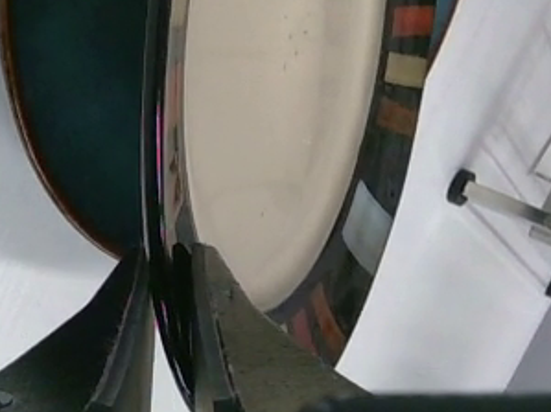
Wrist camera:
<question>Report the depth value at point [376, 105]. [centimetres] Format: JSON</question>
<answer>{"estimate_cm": 28.7}</answer>
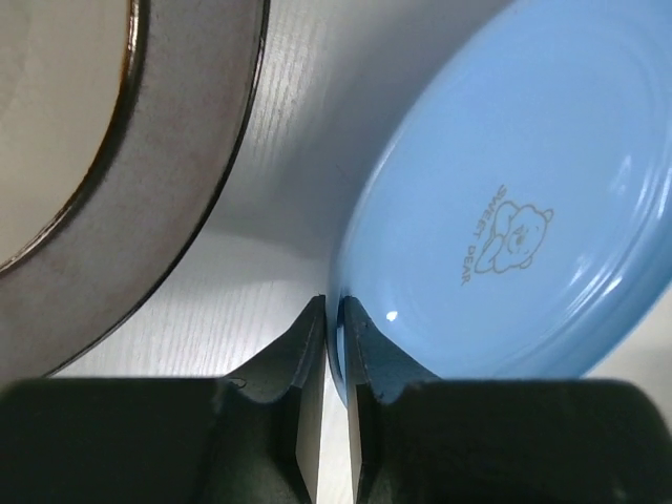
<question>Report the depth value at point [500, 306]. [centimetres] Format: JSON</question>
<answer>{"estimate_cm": 18.0}</answer>
